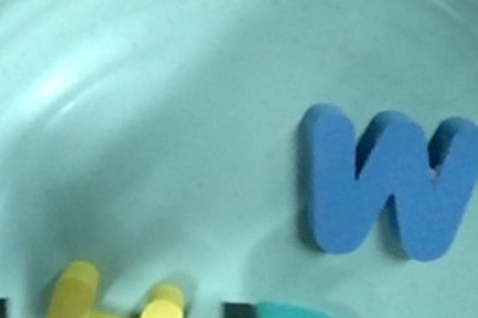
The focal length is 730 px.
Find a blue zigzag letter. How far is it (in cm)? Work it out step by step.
Location: (351, 182)
Opposite edges: (306, 176), (471, 193)
Apparent size = sqrt((471 - 306)^2 + (193 - 176)^2) = 166 px
Real size ≈ 3.6 cm
Distance from the camera = focal length * real size / apparent size = 730 * 3.6 / 166 = 15.8 cm
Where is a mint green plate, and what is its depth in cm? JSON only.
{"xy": [85, 81], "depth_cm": 15.9}
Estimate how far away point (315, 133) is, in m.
0.155
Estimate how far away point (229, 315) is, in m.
0.152
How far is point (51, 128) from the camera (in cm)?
16.2
